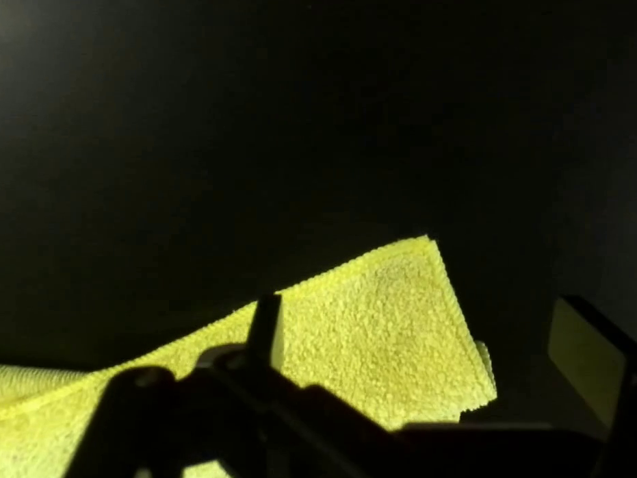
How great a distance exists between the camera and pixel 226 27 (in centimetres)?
17.7

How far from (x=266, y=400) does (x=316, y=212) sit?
0.392 ft

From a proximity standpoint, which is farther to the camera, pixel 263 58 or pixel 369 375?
pixel 369 375

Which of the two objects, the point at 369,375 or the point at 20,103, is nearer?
the point at 20,103

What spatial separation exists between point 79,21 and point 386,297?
15.7cm

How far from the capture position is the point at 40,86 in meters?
0.183

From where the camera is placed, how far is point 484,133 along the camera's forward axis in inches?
7.70

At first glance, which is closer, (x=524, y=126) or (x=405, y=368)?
(x=524, y=126)

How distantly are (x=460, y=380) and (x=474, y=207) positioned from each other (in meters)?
0.081

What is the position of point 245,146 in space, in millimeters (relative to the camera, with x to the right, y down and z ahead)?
(-28, -36, 195)

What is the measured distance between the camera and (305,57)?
0.182 m

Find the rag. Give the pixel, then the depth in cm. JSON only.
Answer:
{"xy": [363, 342], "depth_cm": 22.3}

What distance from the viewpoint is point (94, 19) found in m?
0.174

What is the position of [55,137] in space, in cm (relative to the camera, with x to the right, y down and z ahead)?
(-9.9, -3.8, 19.1)

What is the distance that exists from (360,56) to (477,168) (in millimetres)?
65

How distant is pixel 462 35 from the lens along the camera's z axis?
180 millimetres

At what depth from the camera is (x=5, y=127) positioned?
189 mm

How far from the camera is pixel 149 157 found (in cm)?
19.5
